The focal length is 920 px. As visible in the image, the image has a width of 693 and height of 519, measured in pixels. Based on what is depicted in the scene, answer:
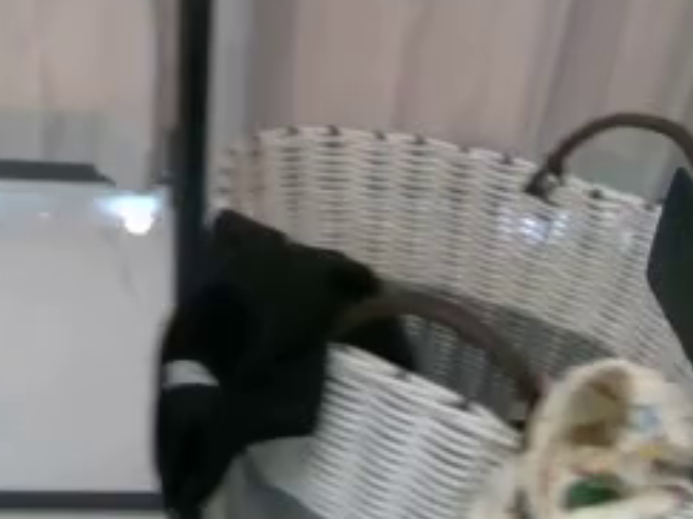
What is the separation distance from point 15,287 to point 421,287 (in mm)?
660

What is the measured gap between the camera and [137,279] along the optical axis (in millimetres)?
1295

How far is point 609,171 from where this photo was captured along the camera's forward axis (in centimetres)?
153.5

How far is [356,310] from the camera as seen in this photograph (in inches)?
19.73

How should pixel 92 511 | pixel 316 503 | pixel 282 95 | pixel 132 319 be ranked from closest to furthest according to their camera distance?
pixel 316 503, pixel 92 511, pixel 132 319, pixel 282 95

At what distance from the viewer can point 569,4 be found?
4.414 ft

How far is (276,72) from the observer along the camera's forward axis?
135.3 cm

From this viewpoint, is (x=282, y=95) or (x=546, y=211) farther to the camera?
(x=282, y=95)

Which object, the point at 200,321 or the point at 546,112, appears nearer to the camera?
the point at 200,321

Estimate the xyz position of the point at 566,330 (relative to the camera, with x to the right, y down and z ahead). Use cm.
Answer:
(18.5, 6.1, 81.9)

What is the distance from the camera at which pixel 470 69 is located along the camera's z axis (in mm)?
1429

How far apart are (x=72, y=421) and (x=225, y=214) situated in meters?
0.539

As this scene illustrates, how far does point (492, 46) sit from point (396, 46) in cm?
14.7

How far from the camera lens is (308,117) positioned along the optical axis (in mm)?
1443

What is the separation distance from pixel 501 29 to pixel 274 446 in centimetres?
96.1

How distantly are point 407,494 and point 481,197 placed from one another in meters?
0.313

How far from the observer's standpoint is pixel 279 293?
49.2 centimetres

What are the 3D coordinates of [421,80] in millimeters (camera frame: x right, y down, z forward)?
(110, -275, 1430)

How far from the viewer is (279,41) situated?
1327 millimetres

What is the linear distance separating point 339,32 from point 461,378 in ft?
2.187

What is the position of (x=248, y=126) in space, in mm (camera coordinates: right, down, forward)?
(-150, -198, 1358)

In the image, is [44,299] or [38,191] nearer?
[44,299]

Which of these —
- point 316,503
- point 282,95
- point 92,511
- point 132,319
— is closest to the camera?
point 316,503
